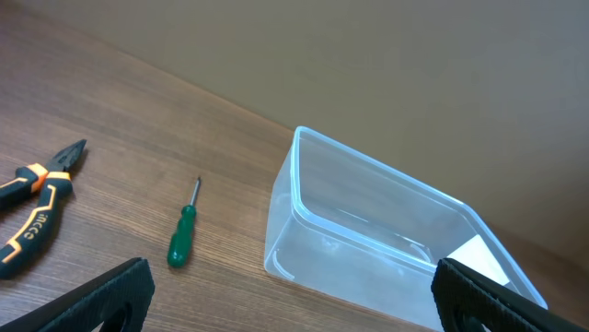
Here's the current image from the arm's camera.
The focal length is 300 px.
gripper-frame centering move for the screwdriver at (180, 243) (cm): left 10.4, down 10.9
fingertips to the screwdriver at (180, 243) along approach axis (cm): 14.1
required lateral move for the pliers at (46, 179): left
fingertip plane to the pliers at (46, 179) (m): 0.154
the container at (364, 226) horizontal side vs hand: right
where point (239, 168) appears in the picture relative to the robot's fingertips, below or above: above
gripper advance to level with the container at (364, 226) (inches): 11.5
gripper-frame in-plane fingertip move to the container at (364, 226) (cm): right 10.3, down 20.3
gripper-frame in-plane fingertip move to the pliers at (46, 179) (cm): left 21.6, down 5.0
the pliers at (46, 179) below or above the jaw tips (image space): above
